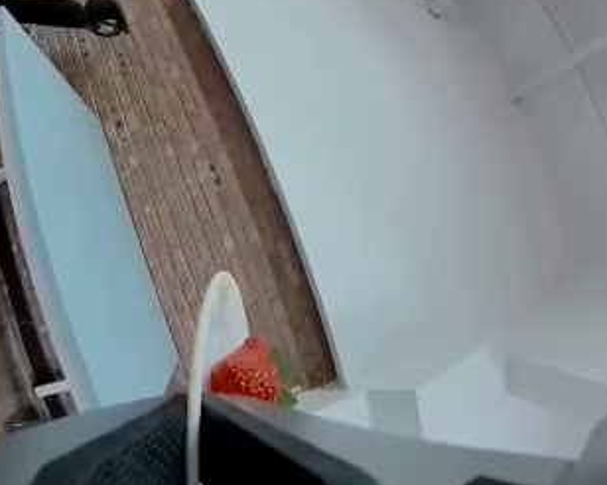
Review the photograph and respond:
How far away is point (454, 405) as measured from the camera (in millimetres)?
1210

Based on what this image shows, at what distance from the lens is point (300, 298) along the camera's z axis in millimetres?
1381

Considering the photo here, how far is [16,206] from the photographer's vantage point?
40.6 cm

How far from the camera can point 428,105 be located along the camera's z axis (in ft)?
5.02

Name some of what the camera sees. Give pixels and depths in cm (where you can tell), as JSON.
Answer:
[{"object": "table", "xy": [81, 227], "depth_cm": 60.7}, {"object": "strawberry", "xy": [245, 371]}, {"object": "plate", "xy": [215, 330]}]

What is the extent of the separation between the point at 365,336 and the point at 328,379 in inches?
11.68

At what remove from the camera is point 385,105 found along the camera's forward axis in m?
1.44

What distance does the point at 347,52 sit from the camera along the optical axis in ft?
4.59

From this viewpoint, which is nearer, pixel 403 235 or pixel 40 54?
pixel 40 54

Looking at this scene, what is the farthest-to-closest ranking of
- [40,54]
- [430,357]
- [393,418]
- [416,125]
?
[416,125] → [430,357] → [393,418] → [40,54]

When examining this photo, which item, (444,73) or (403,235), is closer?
(403,235)

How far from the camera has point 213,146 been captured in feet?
4.26

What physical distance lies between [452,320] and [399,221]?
0.56 metres

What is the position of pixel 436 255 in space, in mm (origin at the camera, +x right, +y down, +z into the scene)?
(638, 57, 1472)

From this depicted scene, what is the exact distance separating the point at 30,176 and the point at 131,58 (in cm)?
115.9

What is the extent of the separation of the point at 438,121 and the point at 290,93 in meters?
0.79

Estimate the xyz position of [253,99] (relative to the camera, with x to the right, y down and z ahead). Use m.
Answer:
(-0.190, -0.628, 1.235)

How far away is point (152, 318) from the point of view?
3.212 ft
